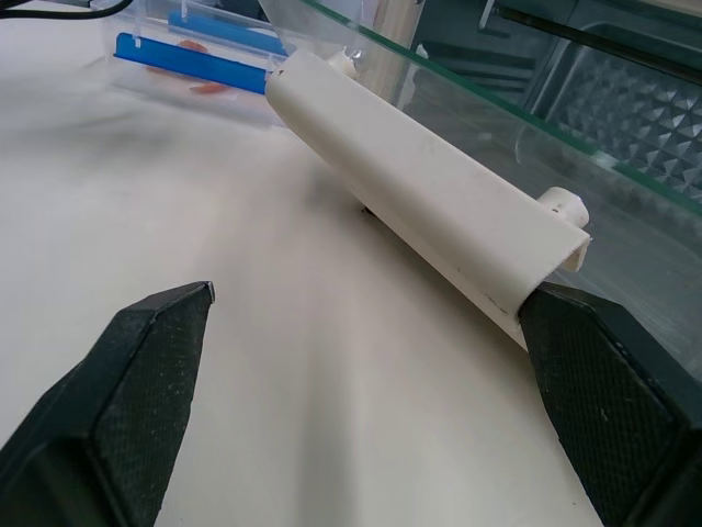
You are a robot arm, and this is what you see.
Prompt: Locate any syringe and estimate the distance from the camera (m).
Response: not in frame

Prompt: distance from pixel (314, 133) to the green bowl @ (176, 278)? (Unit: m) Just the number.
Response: can't see any green bowl

